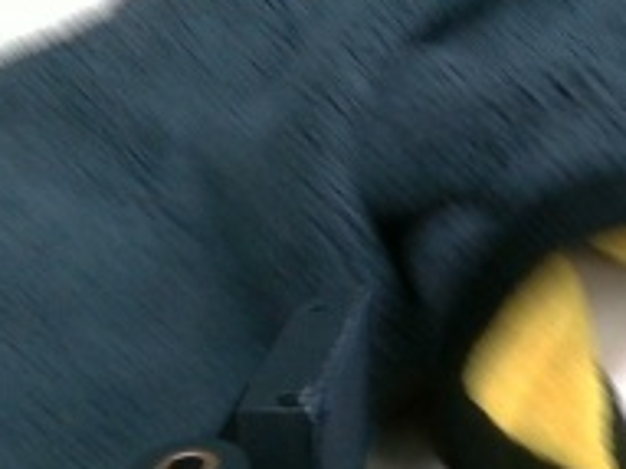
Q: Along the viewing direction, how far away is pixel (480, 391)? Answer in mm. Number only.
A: 113
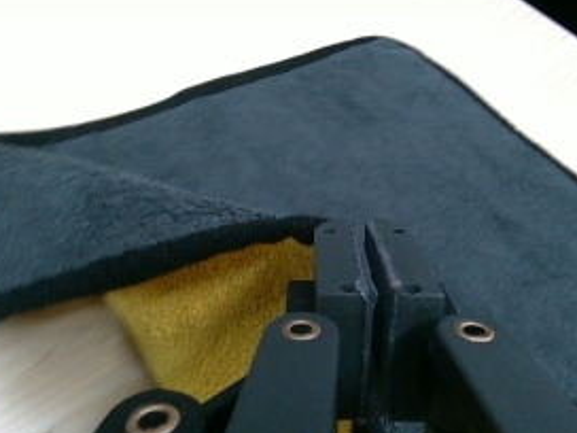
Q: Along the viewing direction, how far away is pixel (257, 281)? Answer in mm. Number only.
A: 181
